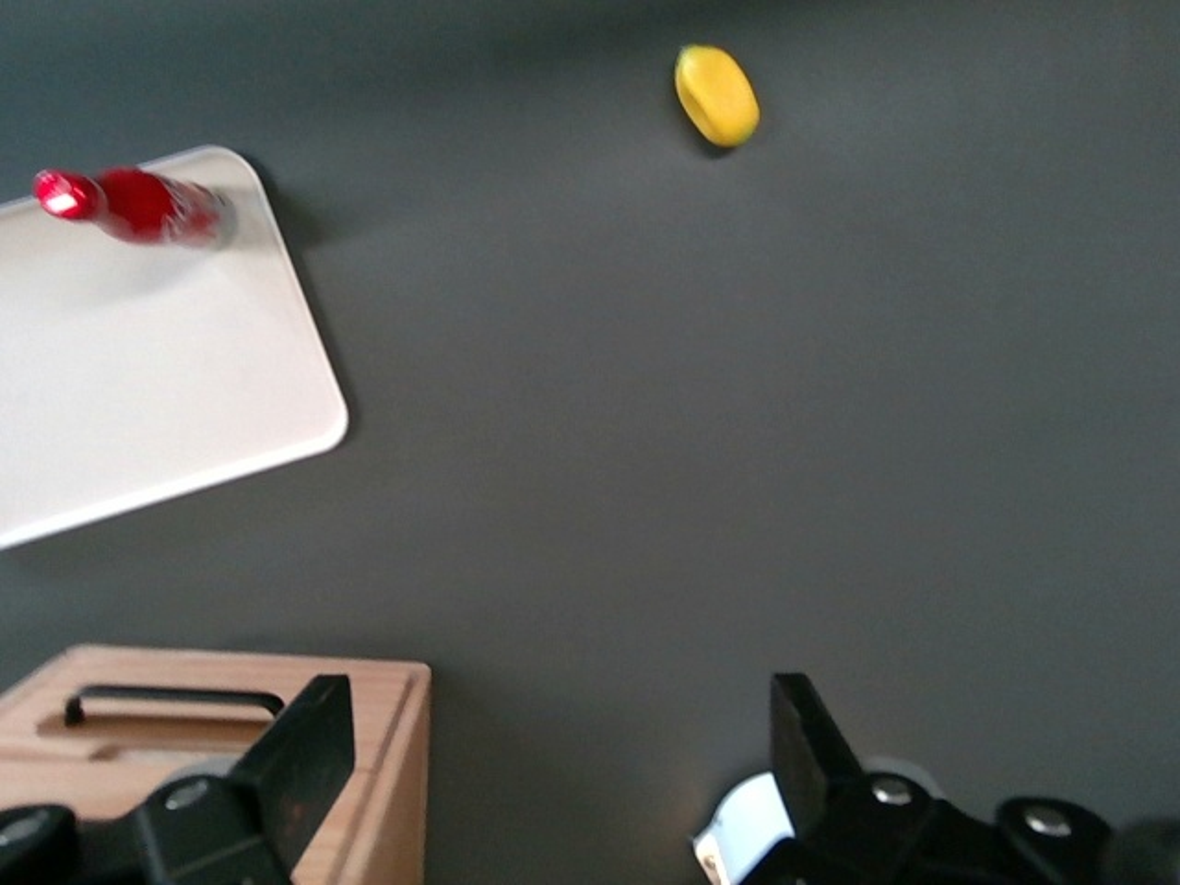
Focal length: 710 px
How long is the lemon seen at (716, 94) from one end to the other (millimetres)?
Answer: 88 mm
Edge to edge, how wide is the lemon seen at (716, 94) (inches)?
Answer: 2.2 in
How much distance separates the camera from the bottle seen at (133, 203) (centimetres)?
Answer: 44.3 cm
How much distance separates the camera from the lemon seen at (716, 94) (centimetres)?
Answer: 56.4 cm
